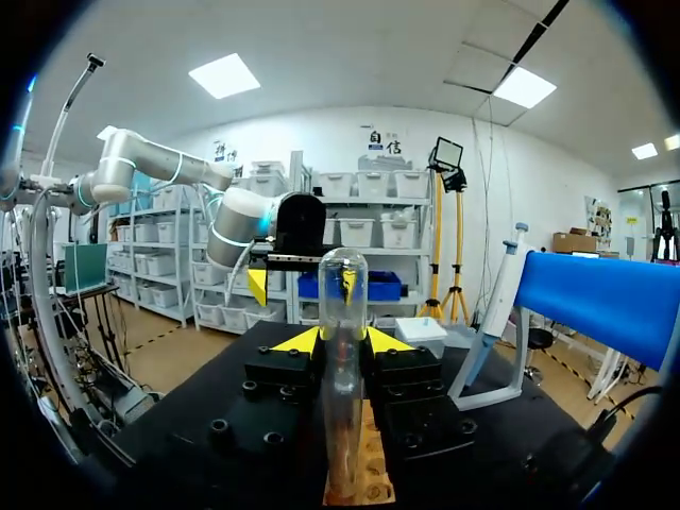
Q: If you stretched a string from the surface at (206, 308) straight to the surface at (533, 206), how long would it be in meters? No need to be exact.
A: 4.1 m.
Q: does the camera sit more than 4 m from the surface at (517, 192)
A: No.
Q: In three-dimensional space, how far apart are the surface at (517, 192) and the surface at (480, 313) in meters? No need to be exact.
A: 1.6 m.
Q: Depth ordering question: the surface at (480, 313) in front of the surface at (206, 308) relative to the camera?
A: No.
